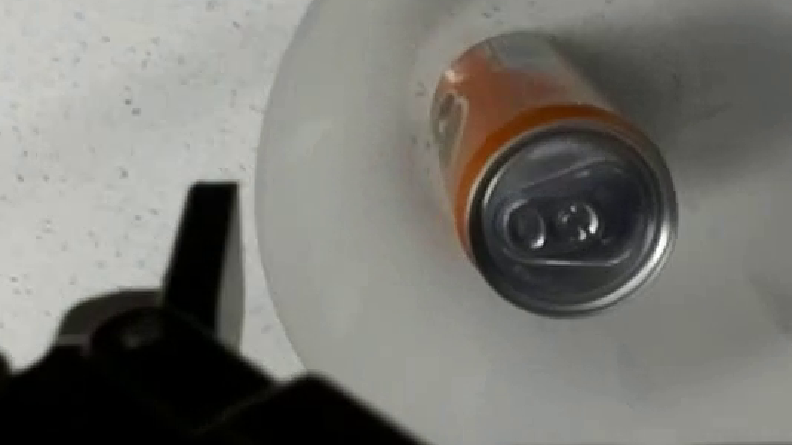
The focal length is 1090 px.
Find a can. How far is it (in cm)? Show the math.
Position in the image: (561, 192)
Opposite edges: (467, 253), (613, 109)
Span in the image = √((613 − 467)² + (253 − 109)²) = 205 px
Physical span ≈ 4.8 cm
Depth = focal length × physical span / span in the image = 1090 × 4.8 / 205 = 25.5 cm
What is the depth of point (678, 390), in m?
0.36
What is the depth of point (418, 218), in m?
0.38
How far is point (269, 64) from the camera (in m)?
0.37
